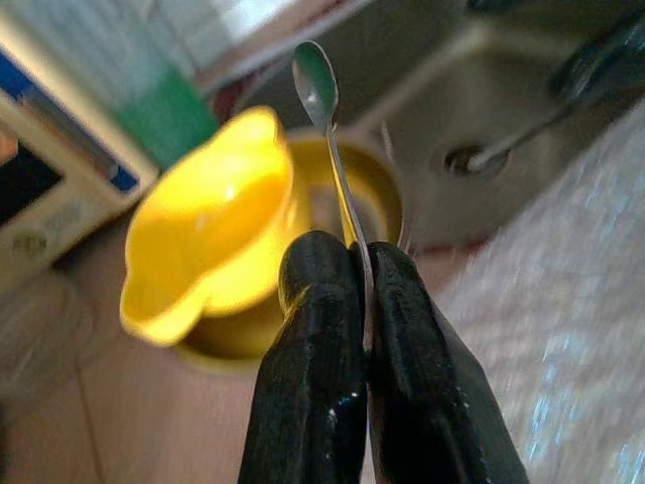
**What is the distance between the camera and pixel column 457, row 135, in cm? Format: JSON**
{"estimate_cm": 49.0}

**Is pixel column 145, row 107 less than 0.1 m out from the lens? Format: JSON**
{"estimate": false}

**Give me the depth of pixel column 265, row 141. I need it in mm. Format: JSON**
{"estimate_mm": 250}

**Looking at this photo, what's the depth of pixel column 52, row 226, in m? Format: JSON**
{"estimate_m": 0.291}

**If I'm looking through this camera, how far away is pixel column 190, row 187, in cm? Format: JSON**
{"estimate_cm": 25.6}

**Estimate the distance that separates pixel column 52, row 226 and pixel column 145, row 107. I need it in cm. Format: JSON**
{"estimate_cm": 11.0}

